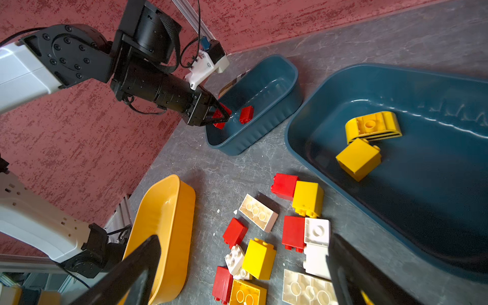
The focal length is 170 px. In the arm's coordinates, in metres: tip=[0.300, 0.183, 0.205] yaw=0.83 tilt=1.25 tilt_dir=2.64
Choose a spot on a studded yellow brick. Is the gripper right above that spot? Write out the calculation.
Studded yellow brick: at (260, 256)
Spot straight below the gripper: (328, 276)
Error right in the picture ≈ -0.079 m
Error up in the picture ≈ 0.024 m
Picture right, in the arm's axes = (cos(yaw), sin(yaw)) = (cos(0.83), sin(0.83)) = (0.675, 0.738)
Picture up, in the arm's axes = (-sin(yaw), cos(yaw)) = (-0.738, 0.675)
Move = error right × picture right + error up × picture up = -0.079 × (0.675, 0.738) + 0.024 × (-0.738, 0.675) = (-0.071, -0.042) m
New position = tip + move = (0.300, 0.183) + (-0.071, -0.042) = (0.229, 0.141) m
Distance to move = √((-0.071)² + (-0.042)²) = 0.082 m
Lined up (within 0.02 m)? 0.082 ≥ 0.02, so no
